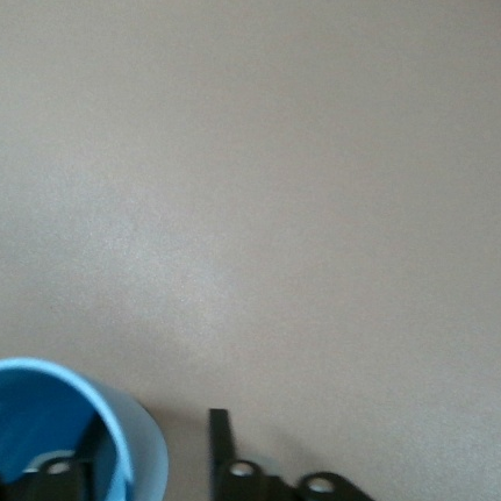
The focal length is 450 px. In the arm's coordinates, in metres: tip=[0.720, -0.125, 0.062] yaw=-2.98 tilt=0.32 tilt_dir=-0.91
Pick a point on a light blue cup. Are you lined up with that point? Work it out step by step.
Light blue cup: at (12, 410)
Going straight down, the gripper lands at: (161, 451)
Offset right in the picture ≈ -0.059 m
Offset up in the picture ≈ 0.016 m
Picture right, in the arm's axes = (cos(yaw), sin(yaw)) = (cos(-2.98), sin(-2.98)) = (-0.987, -0.161)
Picture up, in the arm's axes = (-sin(yaw), cos(yaw)) = (0.161, -0.987)
Move = offset right * picture right + offset up * picture up = -0.059 * (-0.987, -0.161) + 0.016 * (0.161, -0.987) = (0.061, -0.006) m
Target = tip + move = (0.720, -0.125) + (0.061, -0.006) = (0.781, -0.131) m
Length of the move = sqrt(0.061^2 + (-0.006)^2) = 0.061 m
Lined up (within 0.02 m)? 0.061 >= 0.02, so no
